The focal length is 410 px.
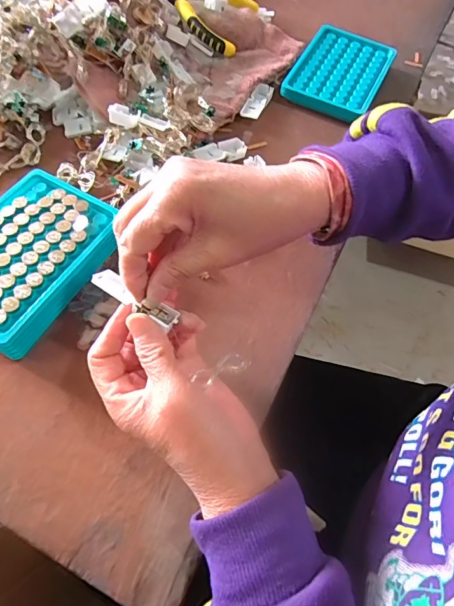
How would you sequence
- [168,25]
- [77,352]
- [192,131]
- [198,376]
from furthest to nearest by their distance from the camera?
[168,25] > [192,131] > [77,352] > [198,376]

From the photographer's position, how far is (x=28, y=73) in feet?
1.333

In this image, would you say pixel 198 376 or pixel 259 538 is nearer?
pixel 259 538

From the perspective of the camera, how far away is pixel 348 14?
0.533 m

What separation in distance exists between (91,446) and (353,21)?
1.958 ft

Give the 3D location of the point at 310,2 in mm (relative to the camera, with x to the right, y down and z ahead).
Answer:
(114, -410, 539)

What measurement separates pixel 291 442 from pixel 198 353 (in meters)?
0.278

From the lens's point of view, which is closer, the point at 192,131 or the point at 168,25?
the point at 192,131

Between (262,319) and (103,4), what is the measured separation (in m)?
0.345

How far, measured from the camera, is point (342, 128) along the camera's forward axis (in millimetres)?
435

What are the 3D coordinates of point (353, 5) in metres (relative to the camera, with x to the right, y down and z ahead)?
(0.172, -0.406, 0.538)

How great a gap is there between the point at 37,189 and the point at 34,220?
0.037m

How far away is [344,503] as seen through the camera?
0.482 metres

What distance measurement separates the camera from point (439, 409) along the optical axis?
11.09 inches

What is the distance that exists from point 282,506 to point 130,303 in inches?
5.87

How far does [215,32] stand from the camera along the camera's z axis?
45.6 cm

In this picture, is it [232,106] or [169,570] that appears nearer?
[169,570]

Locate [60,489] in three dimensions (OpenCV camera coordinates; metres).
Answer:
(-0.106, 0.119, 0.274)

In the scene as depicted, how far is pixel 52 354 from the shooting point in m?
0.314

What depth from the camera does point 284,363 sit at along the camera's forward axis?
31.2 cm

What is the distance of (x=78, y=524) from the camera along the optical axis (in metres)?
0.265

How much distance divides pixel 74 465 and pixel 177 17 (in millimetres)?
473

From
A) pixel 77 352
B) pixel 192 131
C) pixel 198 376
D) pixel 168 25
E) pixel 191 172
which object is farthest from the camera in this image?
pixel 168 25
